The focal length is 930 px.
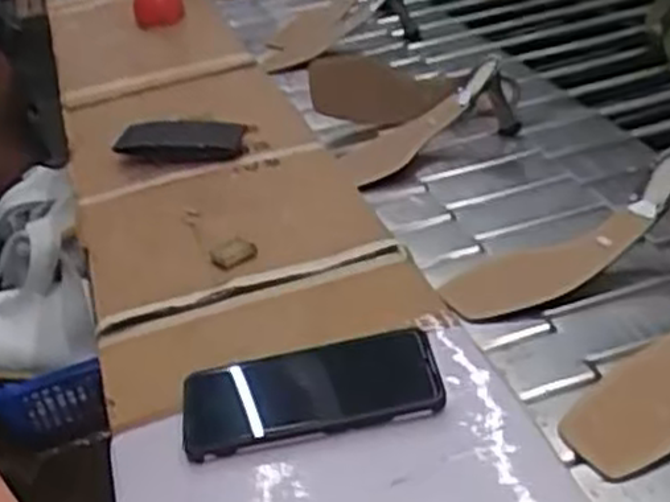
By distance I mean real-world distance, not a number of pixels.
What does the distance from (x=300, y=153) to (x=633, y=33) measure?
54.3 cm

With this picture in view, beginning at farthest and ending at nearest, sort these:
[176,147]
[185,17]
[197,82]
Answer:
[185,17] > [197,82] > [176,147]

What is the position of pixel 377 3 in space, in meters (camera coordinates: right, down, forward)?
(0.061, -0.359, 1.356)

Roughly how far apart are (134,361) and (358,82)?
1.705 feet

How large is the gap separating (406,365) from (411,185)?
1.191 feet

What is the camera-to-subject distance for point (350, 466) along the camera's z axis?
1.816 feet

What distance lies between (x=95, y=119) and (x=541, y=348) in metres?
0.594

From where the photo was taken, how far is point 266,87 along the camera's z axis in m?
1.093

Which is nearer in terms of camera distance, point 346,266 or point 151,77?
point 346,266

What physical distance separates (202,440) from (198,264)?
0.232m

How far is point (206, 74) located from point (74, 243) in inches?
10.66

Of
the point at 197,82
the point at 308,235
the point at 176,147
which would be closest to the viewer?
the point at 308,235

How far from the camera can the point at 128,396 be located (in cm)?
63.7

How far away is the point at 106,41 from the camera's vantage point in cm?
131.1

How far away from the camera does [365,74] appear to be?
1.069 metres

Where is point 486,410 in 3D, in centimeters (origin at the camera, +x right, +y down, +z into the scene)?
(9.5, 10.0, 58.7)

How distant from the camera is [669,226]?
0.789m

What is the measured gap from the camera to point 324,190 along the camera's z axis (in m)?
0.865

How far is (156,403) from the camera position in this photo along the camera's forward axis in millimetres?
626

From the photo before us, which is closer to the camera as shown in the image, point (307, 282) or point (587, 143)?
point (307, 282)

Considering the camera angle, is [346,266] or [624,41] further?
[624,41]

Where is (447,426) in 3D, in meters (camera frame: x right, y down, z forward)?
(0.069, 0.107, 0.573)

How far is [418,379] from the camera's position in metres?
0.591
